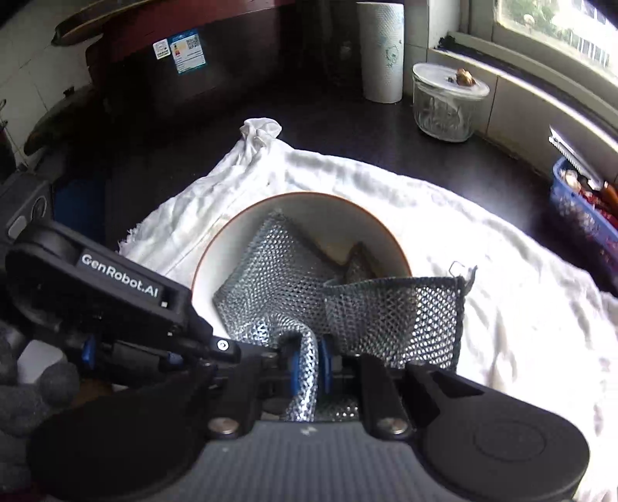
- Which is nearer to us in this shot, the dark counter at (348,128) or the point at (429,207)?
= point at (429,207)
- Where along the depth axis is the white paper roll at (382,54), counting from the camera, in millimetres?
= 337
- which is nearer, the point at (332,188) or the point at (356,140)
= point at (332,188)
